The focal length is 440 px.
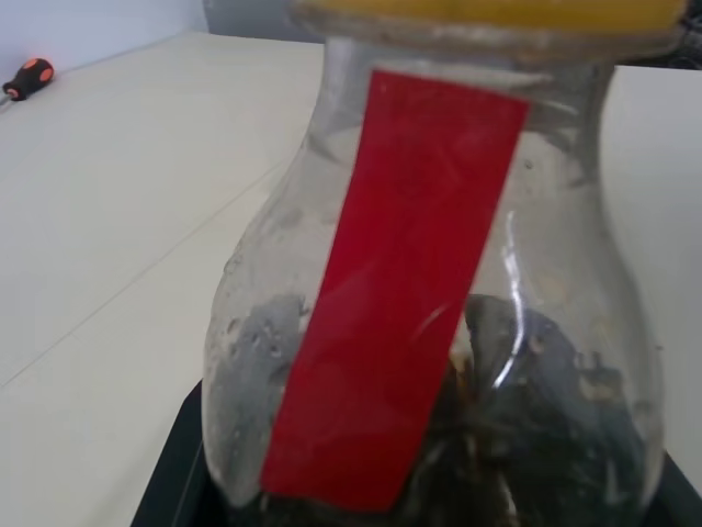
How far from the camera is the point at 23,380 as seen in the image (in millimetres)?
204

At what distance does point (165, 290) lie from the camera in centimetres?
24.8

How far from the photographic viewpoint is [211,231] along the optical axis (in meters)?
0.29

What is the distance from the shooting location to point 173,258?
271 mm

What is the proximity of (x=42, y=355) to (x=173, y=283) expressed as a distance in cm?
7.2

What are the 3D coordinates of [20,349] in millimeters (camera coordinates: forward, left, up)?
(219, 168, -43)

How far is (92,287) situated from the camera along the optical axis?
0.25 m

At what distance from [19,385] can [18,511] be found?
66 mm

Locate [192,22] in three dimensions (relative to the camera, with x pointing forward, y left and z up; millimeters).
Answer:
(805, 295, 459)

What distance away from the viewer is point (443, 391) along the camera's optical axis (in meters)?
0.07

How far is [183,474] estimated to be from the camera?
0.06m

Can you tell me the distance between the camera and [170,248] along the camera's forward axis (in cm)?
27.9

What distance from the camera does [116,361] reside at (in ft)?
0.69

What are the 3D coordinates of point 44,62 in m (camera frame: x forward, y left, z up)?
(0.603, 0.429, 0.289)
